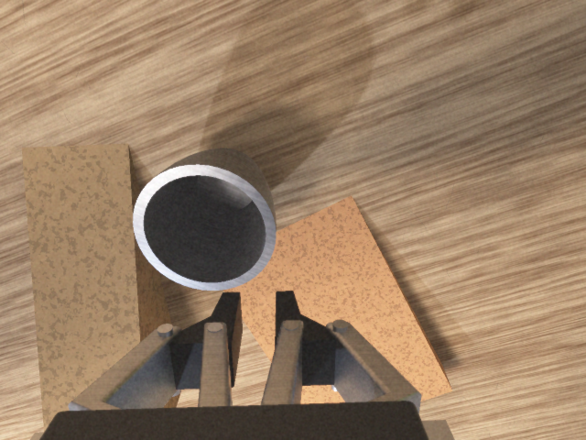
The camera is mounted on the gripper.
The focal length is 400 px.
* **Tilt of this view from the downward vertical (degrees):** 27
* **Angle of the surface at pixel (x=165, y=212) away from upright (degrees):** 9
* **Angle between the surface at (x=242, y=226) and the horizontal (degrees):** 76
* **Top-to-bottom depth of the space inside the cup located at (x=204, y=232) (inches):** 2.2
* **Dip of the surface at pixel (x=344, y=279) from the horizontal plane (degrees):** 8
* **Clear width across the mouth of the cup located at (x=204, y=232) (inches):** 2.1
